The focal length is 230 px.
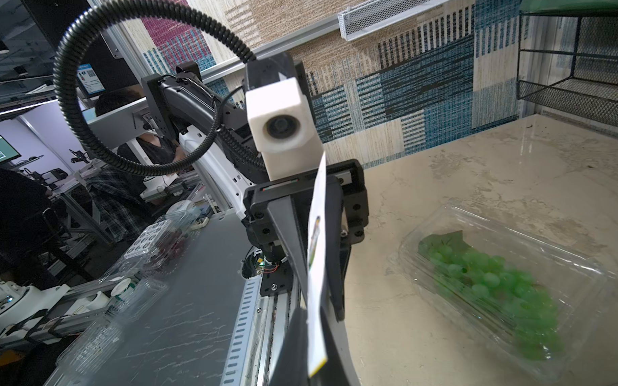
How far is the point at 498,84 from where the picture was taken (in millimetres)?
663

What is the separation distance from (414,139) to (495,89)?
25.0cm

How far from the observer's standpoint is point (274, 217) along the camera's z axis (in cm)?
16.5

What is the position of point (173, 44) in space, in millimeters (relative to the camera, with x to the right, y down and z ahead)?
(-365, -374, 613)

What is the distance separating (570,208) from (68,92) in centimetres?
66.3

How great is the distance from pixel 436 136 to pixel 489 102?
16.5 centimetres

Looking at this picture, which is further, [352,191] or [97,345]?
[97,345]

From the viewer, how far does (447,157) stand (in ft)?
2.10

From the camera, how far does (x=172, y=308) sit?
0.55 metres

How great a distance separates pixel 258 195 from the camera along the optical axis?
0.19 meters

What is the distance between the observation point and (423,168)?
0.64 metres

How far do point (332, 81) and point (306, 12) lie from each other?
168 millimetres

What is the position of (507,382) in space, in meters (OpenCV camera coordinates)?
(0.232, 0.206, 0.265)

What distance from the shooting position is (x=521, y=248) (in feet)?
1.23

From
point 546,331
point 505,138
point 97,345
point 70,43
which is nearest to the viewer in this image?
point 70,43

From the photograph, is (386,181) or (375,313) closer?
(375,313)

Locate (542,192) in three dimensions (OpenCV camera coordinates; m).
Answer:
(0.457, 0.000, 0.445)

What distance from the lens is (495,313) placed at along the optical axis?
0.30 m

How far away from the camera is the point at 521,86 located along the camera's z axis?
0.56m

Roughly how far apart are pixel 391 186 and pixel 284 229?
0.53 metres

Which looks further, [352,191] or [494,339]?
[494,339]

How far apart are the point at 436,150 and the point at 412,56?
258 mm

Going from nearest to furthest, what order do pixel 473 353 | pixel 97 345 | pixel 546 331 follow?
pixel 546 331
pixel 473 353
pixel 97 345
